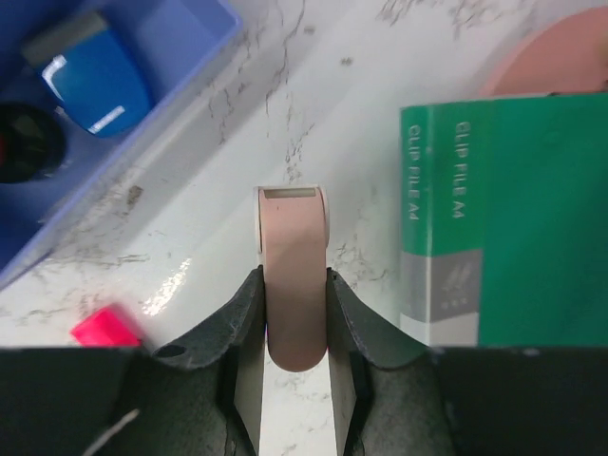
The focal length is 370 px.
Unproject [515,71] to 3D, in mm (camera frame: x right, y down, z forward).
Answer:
(125, -92, 215)

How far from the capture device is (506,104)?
0.198 m

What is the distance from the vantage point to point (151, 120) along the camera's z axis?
0.493ft

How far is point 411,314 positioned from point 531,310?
8.3 centimetres

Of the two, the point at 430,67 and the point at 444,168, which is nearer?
the point at 444,168

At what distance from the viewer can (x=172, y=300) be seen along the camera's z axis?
0.240 metres

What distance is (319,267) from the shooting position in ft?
0.426

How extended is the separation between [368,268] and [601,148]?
15.6 cm

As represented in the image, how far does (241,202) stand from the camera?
234 mm

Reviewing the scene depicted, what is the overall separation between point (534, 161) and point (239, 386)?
8.32 inches

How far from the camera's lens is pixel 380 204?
0.250m

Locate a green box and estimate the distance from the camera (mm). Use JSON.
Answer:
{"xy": [513, 210], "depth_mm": 217}

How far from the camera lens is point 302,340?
0.431ft

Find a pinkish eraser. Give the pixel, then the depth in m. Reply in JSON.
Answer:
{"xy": [293, 247], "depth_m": 0.128}

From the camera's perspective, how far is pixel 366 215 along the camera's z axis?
25.0 cm

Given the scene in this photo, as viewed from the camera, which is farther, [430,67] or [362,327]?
[430,67]

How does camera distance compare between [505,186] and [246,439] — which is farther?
[505,186]

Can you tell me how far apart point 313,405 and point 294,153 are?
18.5 cm

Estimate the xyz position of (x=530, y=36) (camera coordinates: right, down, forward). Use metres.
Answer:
(0.137, -0.116, 0.221)

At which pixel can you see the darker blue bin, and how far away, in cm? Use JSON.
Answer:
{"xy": [173, 65], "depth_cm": 20.7}
